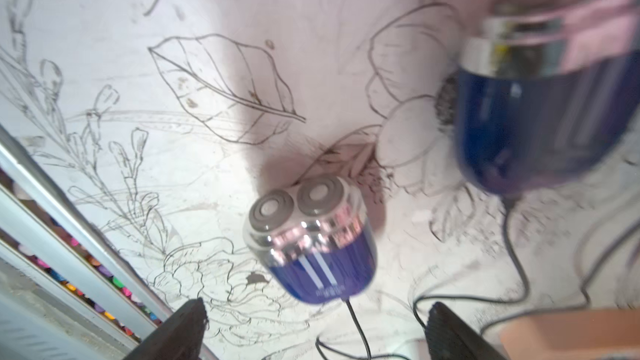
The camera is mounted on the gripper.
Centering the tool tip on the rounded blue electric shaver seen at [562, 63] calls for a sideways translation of 66mm to the right.
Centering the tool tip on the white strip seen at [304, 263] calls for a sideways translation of 5mm to the left.
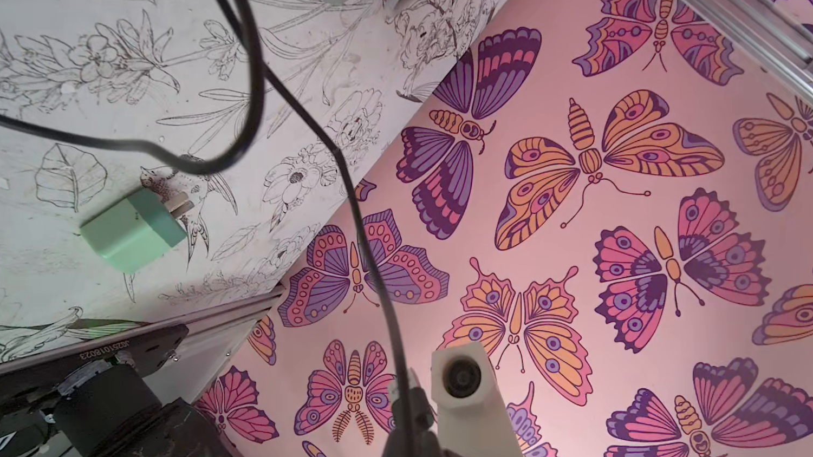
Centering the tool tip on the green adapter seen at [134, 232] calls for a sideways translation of 180mm to the left.
